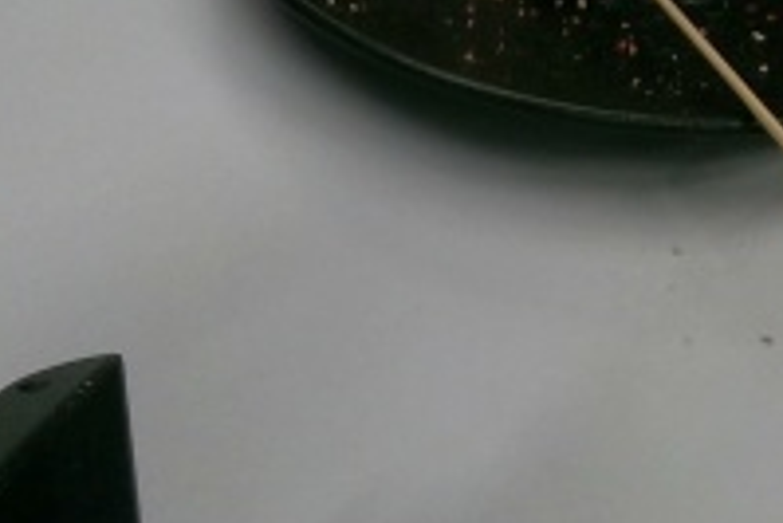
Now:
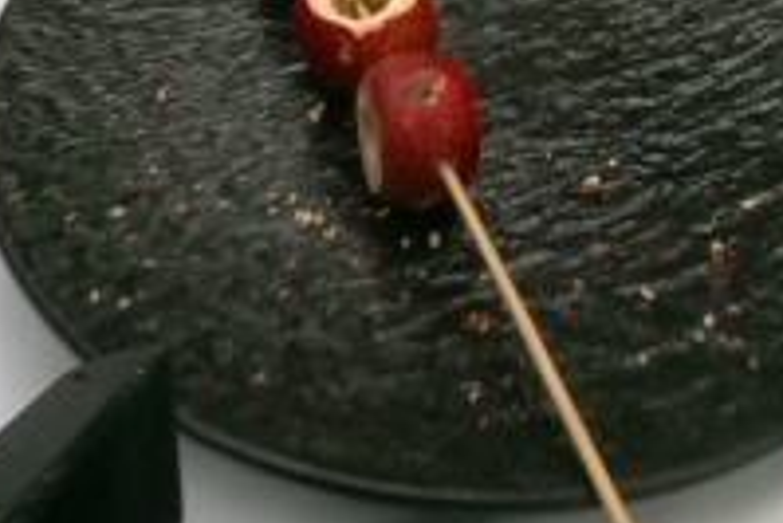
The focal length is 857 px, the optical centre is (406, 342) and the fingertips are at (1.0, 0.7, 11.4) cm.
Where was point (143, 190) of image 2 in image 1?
out of view
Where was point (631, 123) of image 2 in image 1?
out of view
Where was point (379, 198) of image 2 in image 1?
out of view
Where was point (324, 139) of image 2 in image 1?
out of view
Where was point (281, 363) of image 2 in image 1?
[481, 52]
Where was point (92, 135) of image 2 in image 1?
out of view
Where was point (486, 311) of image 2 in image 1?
[632, 42]
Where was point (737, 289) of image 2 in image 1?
out of view
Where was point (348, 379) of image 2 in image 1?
[531, 68]
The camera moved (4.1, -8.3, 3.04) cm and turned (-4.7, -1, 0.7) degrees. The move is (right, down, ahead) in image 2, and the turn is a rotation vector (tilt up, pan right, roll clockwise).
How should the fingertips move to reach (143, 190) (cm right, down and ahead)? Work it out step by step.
Match in image 1: out of view, so can't triangulate
Estimated depth: about 17.4 cm
Right of the camera = (x - centre x) * depth / focal length = (143 - 406) * 17.4 / 857 = -5.3 cm
Down from the camera = (y - centre y) * depth / focal length = (190 - 342) * 17.4 / 857 = -3.1 cm
From the fingertips = (right, down, depth) - fingertips = (-5.3, -3.1, 17.4) - (1.0, 0.7, 11.4) = (-6.3, -3.8, 6.0) cm
Between the fingers? no
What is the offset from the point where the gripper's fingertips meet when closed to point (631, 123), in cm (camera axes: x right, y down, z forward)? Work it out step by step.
Match in image 1: out of view, so can't triangulate
Estimated depth: about 19.8 cm
Right of the camera = (x - centre x) * depth / focal length = (631 - 406) * 19.8 / 857 = 5.2 cm
Down from the camera = (y - centre y) * depth / focal length = (123 - 342) * 19.8 / 857 = -5.1 cm
From the fingertips = (right, down, depth) - fingertips = (5.2, -5.1, 19.8) - (1.0, 0.7, 11.4) = (4.2, -5.8, 8.4) cm
Between the fingers? no
